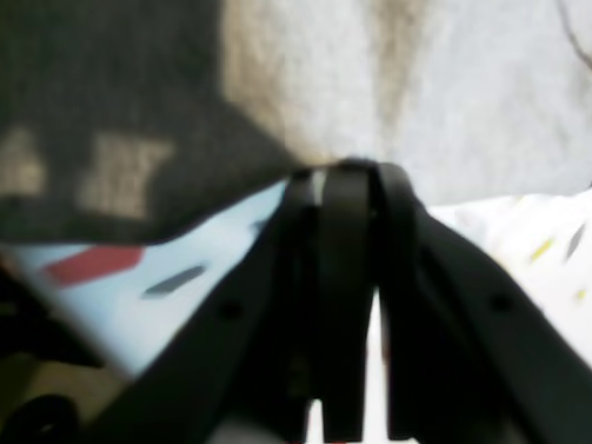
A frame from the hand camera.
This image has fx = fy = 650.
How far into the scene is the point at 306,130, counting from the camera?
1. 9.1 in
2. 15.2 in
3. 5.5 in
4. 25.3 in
3. 5.5 in
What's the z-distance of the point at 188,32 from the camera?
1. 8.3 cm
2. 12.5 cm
2. 12.5 cm
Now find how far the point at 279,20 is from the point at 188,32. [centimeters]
1.8 cm.
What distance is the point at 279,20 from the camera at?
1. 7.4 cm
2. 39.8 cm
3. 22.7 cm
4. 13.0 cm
4. 13.0 cm
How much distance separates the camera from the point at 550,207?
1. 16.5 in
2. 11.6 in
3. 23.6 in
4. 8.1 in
4. 8.1 in
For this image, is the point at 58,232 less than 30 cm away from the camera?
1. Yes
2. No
1. Yes
